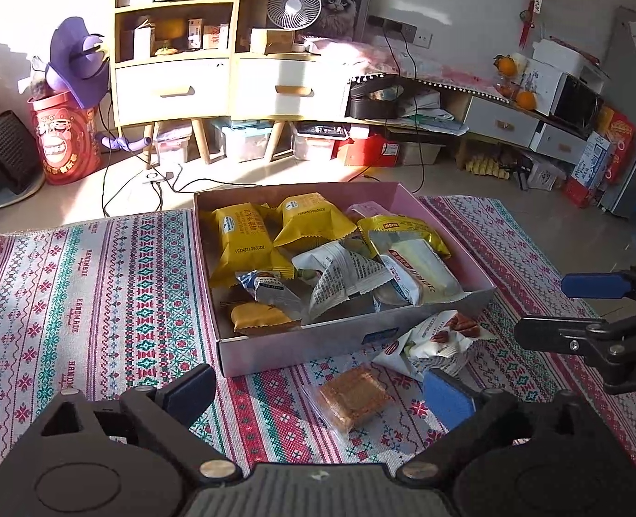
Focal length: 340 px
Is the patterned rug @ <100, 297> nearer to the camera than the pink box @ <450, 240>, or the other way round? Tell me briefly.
The patterned rug.
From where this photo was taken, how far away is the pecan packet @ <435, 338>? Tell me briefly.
Maybe 8.8 inches.
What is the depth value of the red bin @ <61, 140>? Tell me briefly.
35.1 inches or so.
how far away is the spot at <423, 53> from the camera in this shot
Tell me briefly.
49.8 inches or so.
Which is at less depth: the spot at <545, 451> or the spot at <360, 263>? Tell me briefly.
The spot at <545, 451> is nearer the lens.
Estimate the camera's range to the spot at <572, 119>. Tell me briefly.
Roughly 52.1 inches.
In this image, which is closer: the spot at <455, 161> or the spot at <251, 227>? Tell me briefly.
Going with the spot at <251, 227>.
